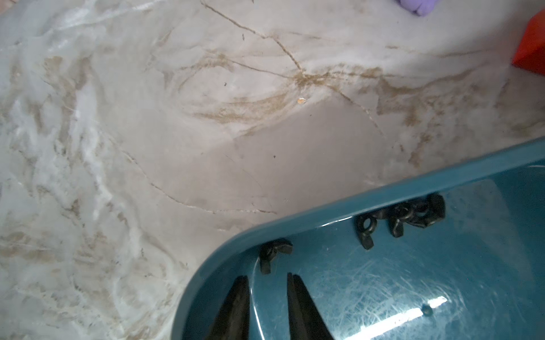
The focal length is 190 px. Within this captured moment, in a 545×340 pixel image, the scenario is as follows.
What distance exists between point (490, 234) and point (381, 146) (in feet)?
0.251

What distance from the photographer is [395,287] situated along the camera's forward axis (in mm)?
117

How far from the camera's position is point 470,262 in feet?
0.368

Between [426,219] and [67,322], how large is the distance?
26.9 cm

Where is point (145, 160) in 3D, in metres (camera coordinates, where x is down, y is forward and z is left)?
(-0.012, 0.146, 0.095)

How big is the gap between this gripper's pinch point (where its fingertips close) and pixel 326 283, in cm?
4.8

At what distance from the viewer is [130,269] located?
5.69 inches

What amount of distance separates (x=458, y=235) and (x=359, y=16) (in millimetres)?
145

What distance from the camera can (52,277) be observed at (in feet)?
0.503

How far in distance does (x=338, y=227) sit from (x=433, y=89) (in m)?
0.102

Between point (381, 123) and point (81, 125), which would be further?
point (81, 125)

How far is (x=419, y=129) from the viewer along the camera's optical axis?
4.76 inches

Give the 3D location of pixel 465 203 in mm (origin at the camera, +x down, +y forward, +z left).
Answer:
(15, 113, -117)

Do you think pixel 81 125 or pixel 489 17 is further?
pixel 81 125

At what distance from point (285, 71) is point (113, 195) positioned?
157 millimetres

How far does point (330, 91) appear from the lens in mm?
130

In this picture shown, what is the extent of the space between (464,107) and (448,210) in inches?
2.38

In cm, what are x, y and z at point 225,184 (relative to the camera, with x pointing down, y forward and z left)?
(0.5, 13.7, 3.1)

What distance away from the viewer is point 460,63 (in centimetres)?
11.9

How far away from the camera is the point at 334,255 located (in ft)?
0.402

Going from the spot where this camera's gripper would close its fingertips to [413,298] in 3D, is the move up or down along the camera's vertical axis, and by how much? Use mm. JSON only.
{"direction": "down", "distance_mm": 18}

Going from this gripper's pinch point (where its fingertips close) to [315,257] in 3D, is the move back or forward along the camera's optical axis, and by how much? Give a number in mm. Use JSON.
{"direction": "forward", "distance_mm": 29}

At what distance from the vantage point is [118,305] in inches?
5.70

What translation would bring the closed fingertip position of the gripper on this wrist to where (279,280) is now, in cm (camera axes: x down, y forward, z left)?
(1.3, 3.1, -0.7)
